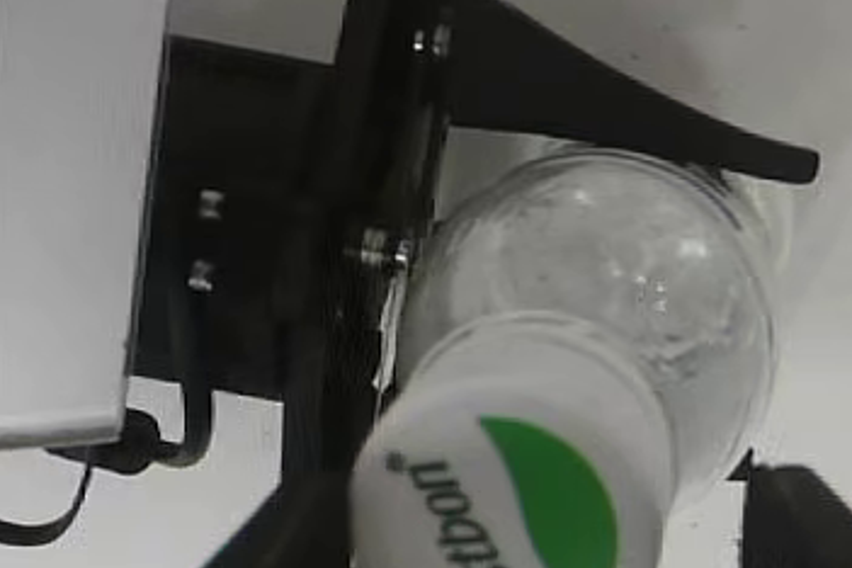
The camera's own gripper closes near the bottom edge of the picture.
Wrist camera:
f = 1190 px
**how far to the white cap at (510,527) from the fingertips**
0.9 cm

